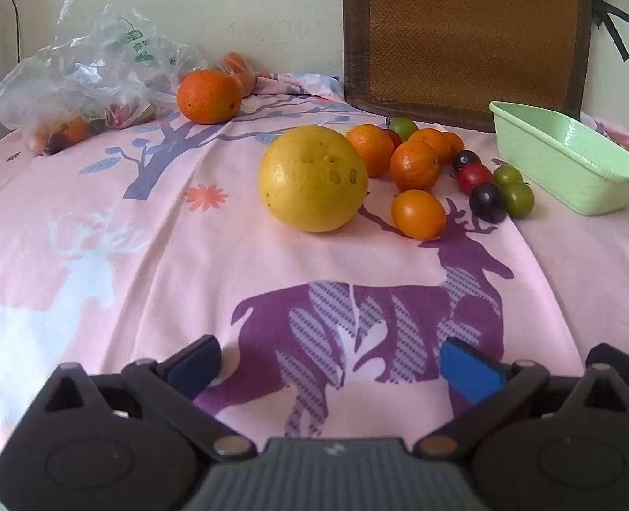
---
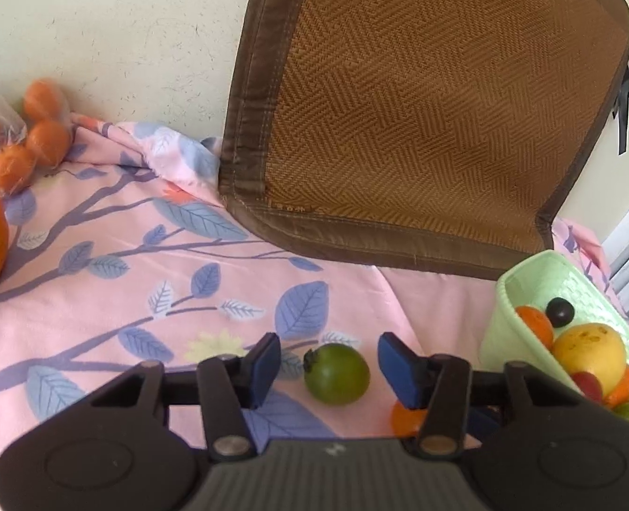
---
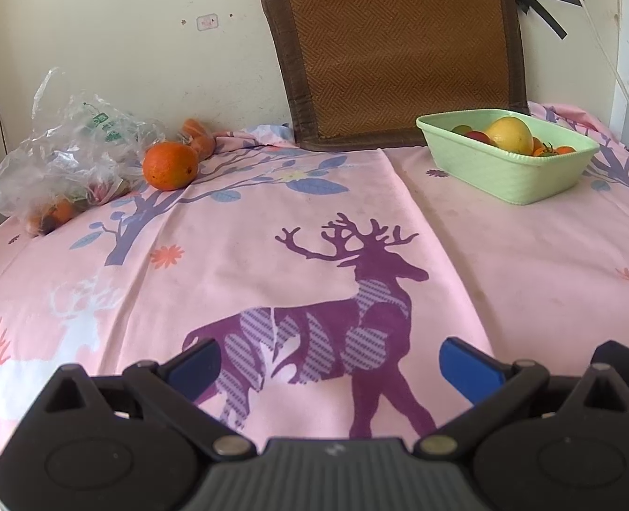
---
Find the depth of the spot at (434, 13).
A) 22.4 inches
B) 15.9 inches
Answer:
B)
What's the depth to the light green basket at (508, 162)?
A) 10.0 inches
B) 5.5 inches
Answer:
A)
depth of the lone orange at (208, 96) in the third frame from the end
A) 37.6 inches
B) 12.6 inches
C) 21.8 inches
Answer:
B)
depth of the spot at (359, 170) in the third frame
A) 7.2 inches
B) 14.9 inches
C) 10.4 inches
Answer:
B)
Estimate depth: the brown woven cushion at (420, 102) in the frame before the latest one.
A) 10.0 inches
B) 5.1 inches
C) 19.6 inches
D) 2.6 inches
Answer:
A)
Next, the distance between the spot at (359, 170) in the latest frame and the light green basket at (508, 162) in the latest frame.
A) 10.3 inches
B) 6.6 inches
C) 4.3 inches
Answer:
B)
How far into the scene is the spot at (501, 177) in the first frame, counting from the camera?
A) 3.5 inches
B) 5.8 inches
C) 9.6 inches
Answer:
C)
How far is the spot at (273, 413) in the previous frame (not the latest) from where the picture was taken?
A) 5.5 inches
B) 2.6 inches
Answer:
A)
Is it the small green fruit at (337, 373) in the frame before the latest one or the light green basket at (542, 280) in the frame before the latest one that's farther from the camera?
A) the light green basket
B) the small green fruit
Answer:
A)
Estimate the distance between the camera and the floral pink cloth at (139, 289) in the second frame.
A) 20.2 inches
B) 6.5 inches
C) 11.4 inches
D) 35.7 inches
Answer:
B)
